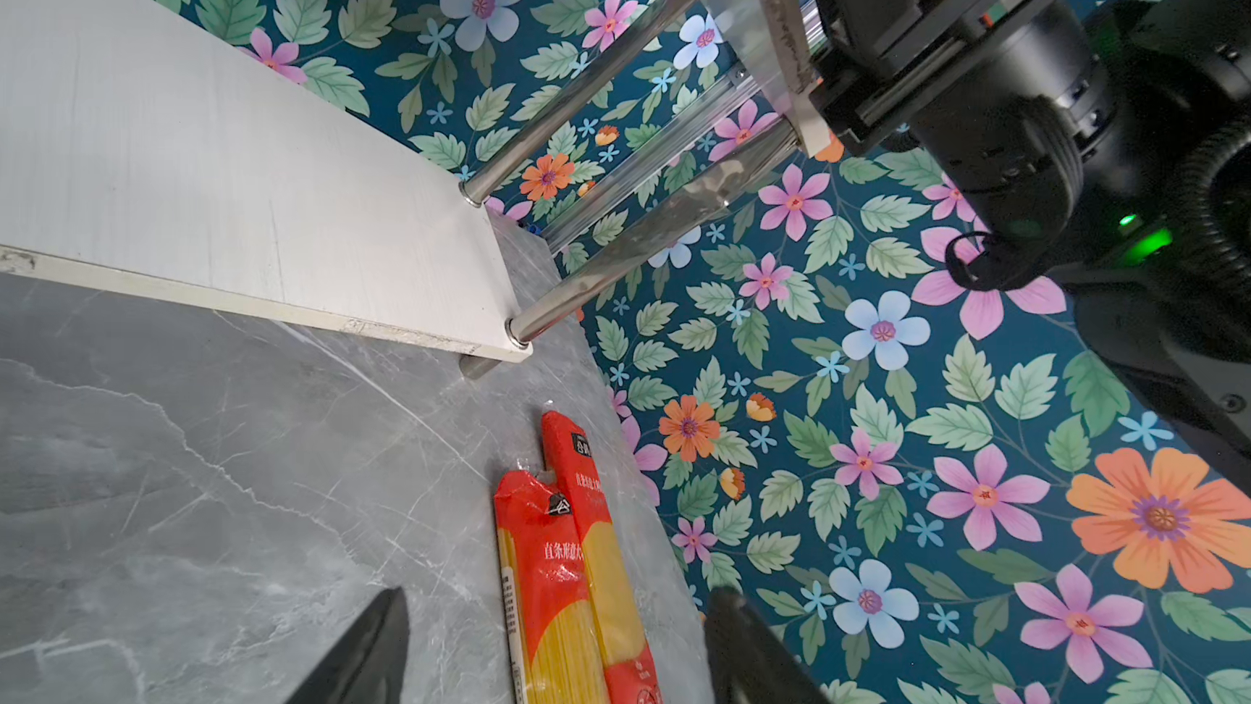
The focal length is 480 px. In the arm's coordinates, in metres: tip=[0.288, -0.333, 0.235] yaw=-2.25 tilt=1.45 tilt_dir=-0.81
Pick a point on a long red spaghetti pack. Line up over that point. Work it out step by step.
Long red spaghetti pack: at (631, 678)
Spot straight below the gripper: below the image
Gap right in the image ~ 0.304 m
Gap up in the image ~ 0.116 m
Image right, in the arm's axes = (cos(yaw), sin(yaw)) = (cos(-2.25), sin(-2.25)) = (-0.628, -0.778)
Image up, in the arm's axes = (-sin(yaw), cos(yaw)) = (0.778, -0.628)
Move = gap right * image right + gap up * image up = 0.304 * (-0.628, -0.778) + 0.116 * (0.778, -0.628) = (-0.101, -0.309) m
Goal = tip + move = (0.288, -0.333) + (-0.101, -0.309) = (0.187, -0.642) m
Distance to move = sqrt((-0.101)**2 + (-0.309)**2) = 0.325 m
Lined up already (within 0.02 m)? 0.325 >= 0.02, so no
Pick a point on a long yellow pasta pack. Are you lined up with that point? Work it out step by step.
Long yellow pasta pack: at (554, 650)
Spot straight below the gripper: below the image
Gap right in the image ~ 0.214 m
Gap up in the image ~ 0.110 m
Image right, in the arm's axes = (cos(yaw), sin(yaw)) = (cos(-2.25), sin(-2.25)) = (-0.628, -0.778)
Image up, in the arm's axes = (-sin(yaw), cos(yaw)) = (0.778, -0.628)
Move = gap right * image right + gap up * image up = 0.214 * (-0.628, -0.778) + 0.110 * (0.778, -0.628) = (-0.049, -0.236) m
Goal = tip + move = (0.288, -0.333) + (-0.049, -0.236) = (0.239, -0.569) m
Distance to move = sqrt((-0.049)**2 + (-0.236)**2) = 0.241 m
Lined up (within 0.02 m)? 0.241 >= 0.02, so no
